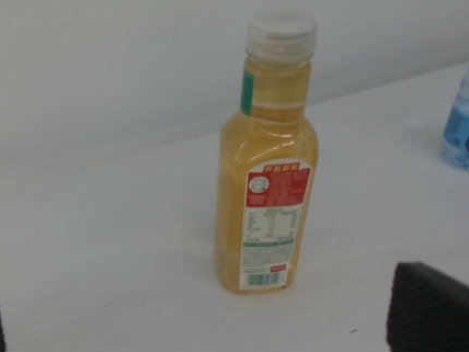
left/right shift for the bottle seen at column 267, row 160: right 5.4 centimetres
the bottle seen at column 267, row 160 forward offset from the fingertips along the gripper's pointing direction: 19.3 centimetres
